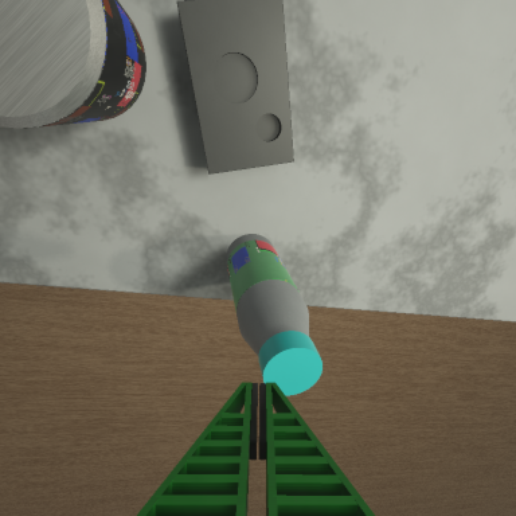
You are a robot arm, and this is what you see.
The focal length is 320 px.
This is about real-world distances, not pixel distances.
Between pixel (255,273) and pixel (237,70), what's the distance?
around 13 centimetres
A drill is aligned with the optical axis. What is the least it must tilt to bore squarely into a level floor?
around 26 degrees
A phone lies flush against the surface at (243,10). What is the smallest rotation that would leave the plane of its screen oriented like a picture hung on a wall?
around 90 degrees
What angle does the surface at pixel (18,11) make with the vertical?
around 90 degrees
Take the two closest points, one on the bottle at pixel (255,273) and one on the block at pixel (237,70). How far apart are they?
around 6 centimetres
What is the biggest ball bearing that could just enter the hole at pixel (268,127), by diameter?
around 2 centimetres
